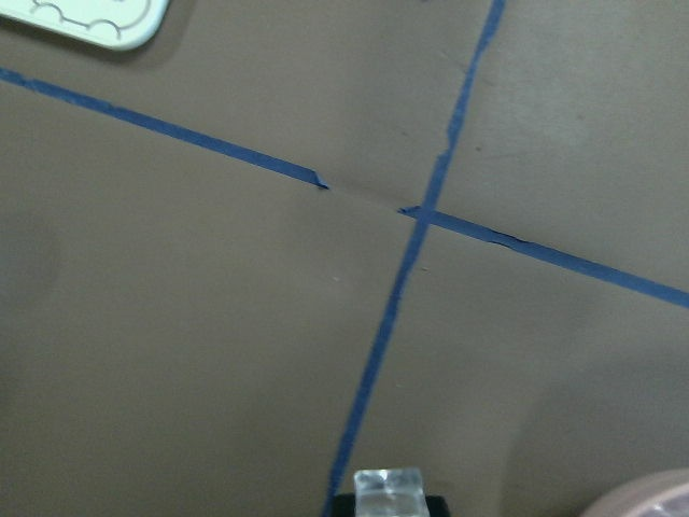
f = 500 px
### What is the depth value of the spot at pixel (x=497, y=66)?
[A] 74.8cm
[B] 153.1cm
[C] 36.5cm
[C] 36.5cm

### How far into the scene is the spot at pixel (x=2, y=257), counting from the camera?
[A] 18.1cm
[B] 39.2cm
[B] 39.2cm

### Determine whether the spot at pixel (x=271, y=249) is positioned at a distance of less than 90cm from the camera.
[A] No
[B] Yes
[B] Yes

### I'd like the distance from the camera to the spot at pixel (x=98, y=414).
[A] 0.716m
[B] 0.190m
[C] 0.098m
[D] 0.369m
[D] 0.369m

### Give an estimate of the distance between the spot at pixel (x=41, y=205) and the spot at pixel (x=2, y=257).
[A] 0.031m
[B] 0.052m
[B] 0.052m

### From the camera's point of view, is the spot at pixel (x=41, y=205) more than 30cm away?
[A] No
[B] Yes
[B] Yes

